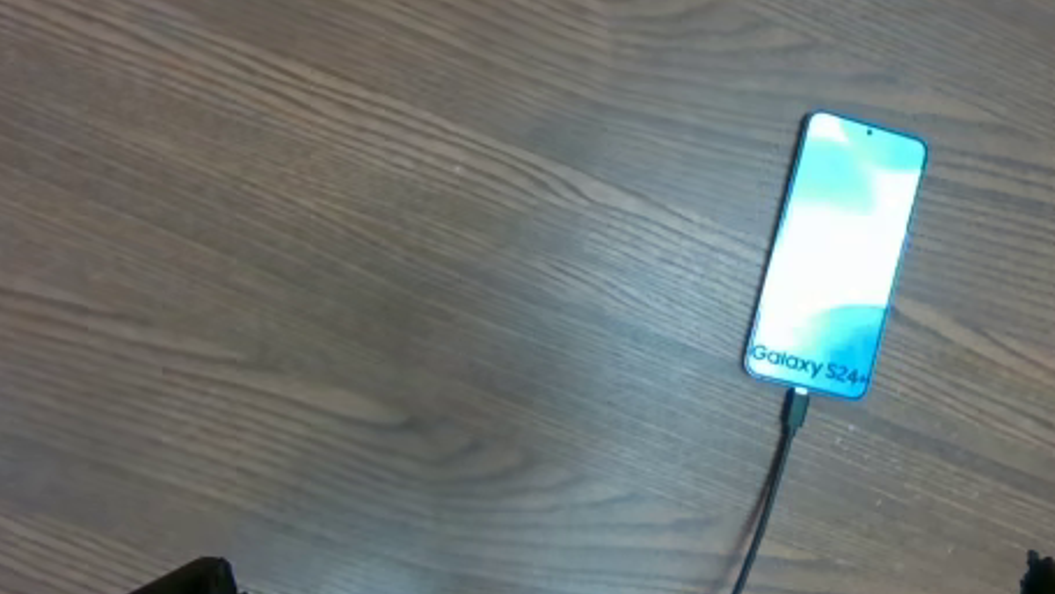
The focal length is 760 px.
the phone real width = 2.9 in
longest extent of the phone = 6.1 in
